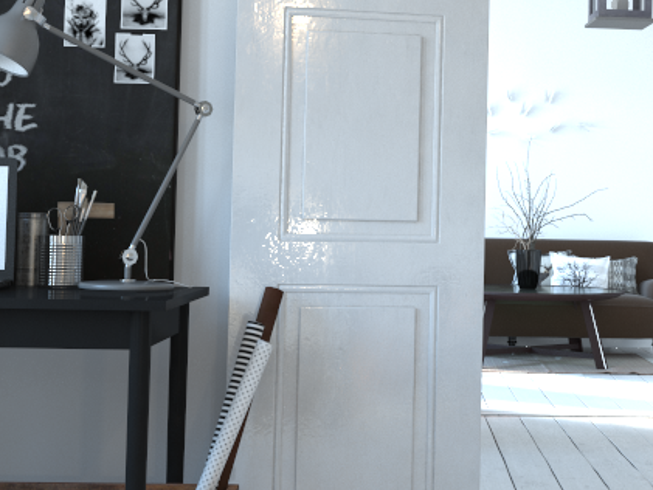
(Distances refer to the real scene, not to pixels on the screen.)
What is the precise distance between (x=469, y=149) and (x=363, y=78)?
34 centimetres

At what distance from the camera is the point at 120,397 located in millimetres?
3774

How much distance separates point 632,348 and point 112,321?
8081 mm

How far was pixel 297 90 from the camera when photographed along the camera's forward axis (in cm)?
359

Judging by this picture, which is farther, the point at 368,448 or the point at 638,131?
the point at 638,131

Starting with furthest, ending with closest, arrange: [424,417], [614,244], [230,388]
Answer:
[614,244] > [424,417] > [230,388]

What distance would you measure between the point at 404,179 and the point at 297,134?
303 mm

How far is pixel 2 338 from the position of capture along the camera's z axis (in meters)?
3.05

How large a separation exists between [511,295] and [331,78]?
17.6ft

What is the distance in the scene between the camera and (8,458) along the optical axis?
12.4 ft

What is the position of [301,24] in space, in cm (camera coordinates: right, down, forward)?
(-6, -58, 359)

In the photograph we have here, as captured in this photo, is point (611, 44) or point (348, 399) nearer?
point (348, 399)

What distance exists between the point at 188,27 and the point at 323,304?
840 mm

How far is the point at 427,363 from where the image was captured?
3.64m

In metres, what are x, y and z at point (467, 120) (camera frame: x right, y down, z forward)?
(0.37, -0.33, 3.63)

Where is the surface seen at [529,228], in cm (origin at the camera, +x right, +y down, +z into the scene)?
(140, -11, 939)

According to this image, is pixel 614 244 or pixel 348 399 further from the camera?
pixel 614 244

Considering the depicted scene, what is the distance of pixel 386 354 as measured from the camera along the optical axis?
3.62 meters

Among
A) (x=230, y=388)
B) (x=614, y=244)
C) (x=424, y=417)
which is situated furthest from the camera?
(x=614, y=244)

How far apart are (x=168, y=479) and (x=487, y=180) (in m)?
7.39

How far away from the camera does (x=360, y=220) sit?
11.9 feet

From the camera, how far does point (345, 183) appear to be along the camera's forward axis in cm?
360

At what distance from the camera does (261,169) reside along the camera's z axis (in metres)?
3.58
